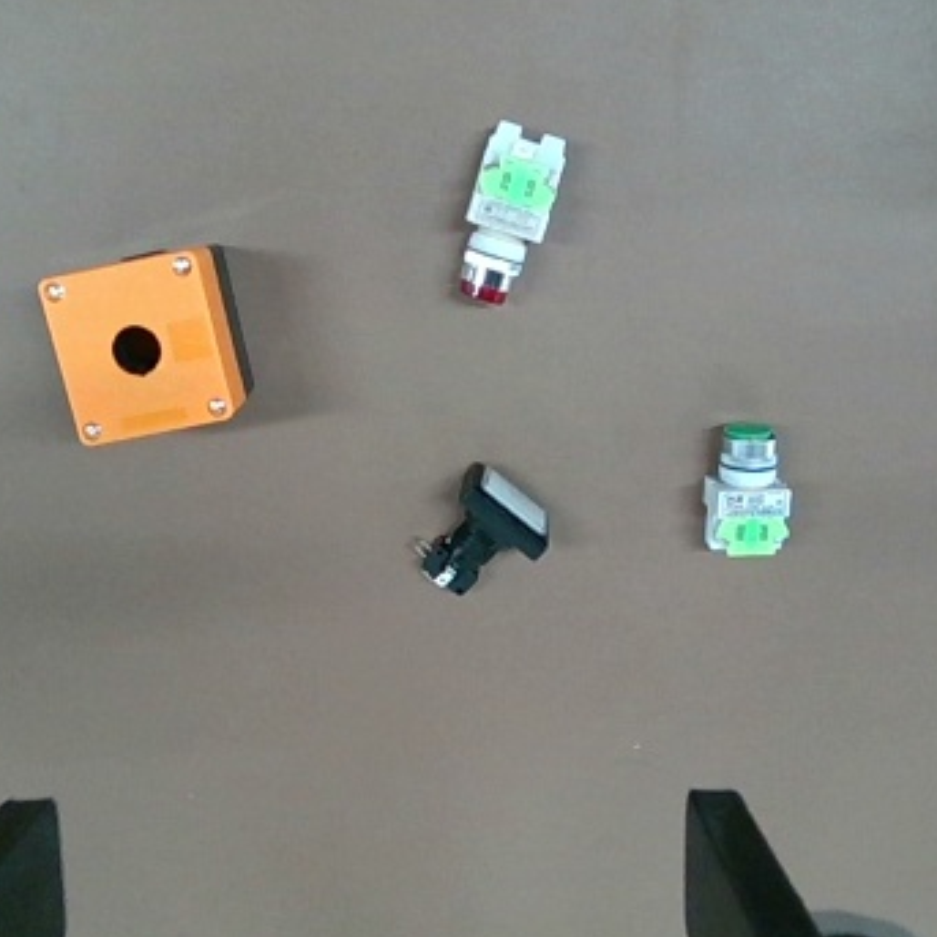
Operator here: in the gripper camera, should I jog up or down to aim at the orange box at (146, 326)? Answer: Up.
How far from the camera would you say the orange box at (146, 326) is? Answer: Around 46.5 centimeters.
Is the orange box at (146, 326) to the gripper's left or to its right? Answer: Left.
